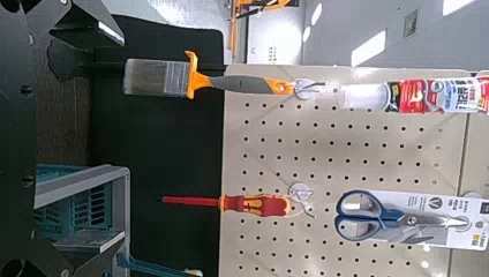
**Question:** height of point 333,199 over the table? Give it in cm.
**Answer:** ~2.1 centimetres

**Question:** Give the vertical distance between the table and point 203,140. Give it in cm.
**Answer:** ~0.0 centimetres

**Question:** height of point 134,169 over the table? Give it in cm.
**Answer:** ~0.0 centimetres

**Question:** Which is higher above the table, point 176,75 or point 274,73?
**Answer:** point 176,75

